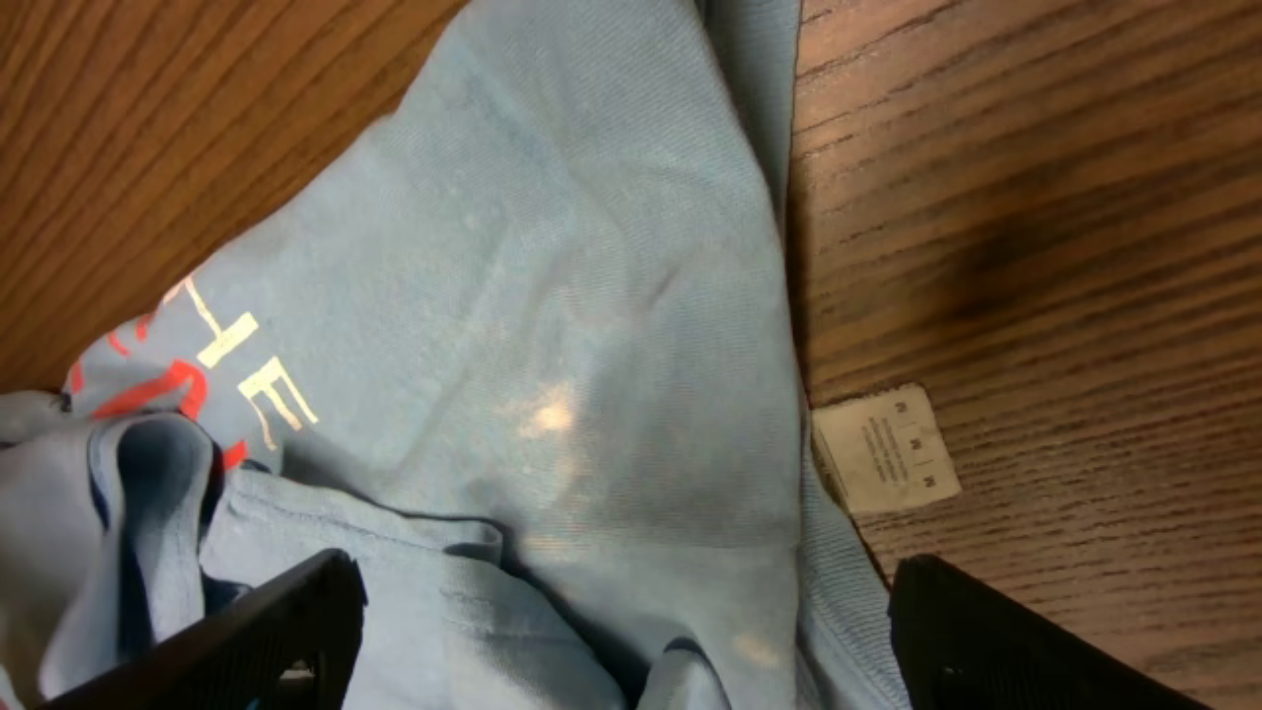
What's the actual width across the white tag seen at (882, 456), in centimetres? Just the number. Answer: 2.6
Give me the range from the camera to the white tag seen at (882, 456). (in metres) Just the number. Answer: 0.139
